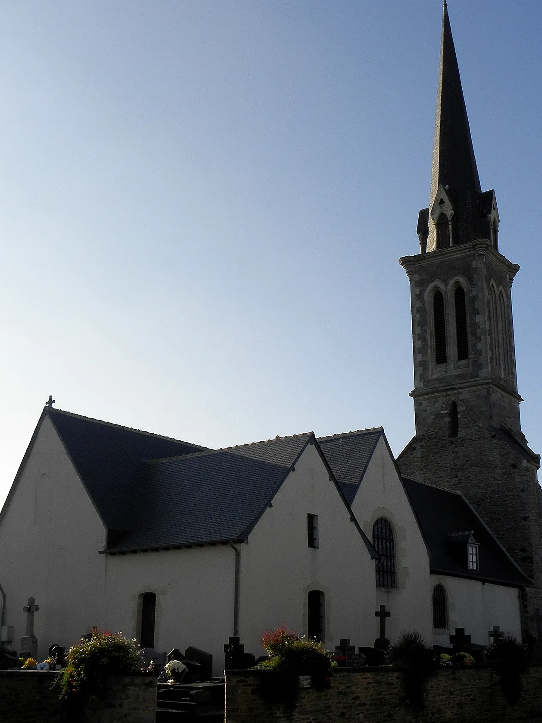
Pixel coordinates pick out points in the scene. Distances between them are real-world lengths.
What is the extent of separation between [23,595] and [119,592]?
12.5 feet

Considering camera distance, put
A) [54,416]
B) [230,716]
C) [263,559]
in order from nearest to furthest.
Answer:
[230,716] < [263,559] < [54,416]

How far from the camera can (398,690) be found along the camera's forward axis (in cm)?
1769

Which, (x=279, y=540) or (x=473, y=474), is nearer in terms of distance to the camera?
(x=279, y=540)

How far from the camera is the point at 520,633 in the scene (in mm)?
36710

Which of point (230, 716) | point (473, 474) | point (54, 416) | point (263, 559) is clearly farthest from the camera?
point (473, 474)

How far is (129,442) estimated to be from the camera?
2907 centimetres

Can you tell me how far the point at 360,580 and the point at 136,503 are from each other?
723 cm

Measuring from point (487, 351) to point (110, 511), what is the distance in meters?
22.2

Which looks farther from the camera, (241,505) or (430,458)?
(430,458)

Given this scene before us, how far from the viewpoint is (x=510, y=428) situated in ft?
136

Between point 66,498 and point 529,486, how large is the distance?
847 inches

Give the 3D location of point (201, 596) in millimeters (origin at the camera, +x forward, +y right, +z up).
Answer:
(22879, -1848, -6229)

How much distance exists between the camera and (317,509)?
995 inches

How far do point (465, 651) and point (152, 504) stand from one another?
10.5 meters

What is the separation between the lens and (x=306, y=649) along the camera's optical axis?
52.3 feet

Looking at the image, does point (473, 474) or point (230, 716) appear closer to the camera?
point (230, 716)

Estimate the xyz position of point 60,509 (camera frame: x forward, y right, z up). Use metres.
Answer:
(26.23, -6.41, -4.50)

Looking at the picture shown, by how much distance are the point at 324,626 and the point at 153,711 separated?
10.1 metres

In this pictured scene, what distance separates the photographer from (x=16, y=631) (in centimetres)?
2589

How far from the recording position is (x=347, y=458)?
29.3 m

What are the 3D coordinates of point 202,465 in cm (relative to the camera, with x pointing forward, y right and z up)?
(2694, -214, -326)

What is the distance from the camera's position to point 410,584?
2904 centimetres
